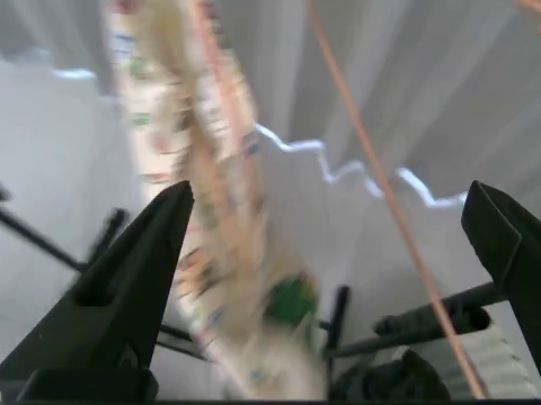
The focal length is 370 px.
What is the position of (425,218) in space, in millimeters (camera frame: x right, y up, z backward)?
(532, -55, -1209)

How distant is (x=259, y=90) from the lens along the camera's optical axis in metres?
1.137

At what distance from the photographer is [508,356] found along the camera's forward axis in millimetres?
634

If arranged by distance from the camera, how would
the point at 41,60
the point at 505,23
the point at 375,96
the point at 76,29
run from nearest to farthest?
the point at 505,23, the point at 375,96, the point at 76,29, the point at 41,60

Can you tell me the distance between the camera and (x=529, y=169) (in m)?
0.973

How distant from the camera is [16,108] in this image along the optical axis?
4.150 feet

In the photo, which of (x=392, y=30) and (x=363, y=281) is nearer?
(x=392, y=30)

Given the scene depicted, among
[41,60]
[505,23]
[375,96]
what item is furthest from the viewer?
[41,60]

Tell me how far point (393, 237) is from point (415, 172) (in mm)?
232

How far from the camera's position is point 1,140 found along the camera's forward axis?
1.214 m

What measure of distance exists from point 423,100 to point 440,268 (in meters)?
0.567

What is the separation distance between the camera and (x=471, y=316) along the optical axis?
0.356m

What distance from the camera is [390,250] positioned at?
1.160 metres

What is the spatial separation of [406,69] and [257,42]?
396 mm

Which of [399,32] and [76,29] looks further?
[76,29]

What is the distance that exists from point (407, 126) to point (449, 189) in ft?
1.112

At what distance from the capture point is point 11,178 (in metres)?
1.164

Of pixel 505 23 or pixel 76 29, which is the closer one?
pixel 505 23

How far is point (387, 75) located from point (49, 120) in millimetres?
1086

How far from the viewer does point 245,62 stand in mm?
1052

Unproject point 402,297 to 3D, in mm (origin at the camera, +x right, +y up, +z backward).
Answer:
(411, -295, -1099)

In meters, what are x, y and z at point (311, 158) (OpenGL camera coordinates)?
(0.147, 0.158, -1.277)

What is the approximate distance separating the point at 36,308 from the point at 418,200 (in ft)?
3.912
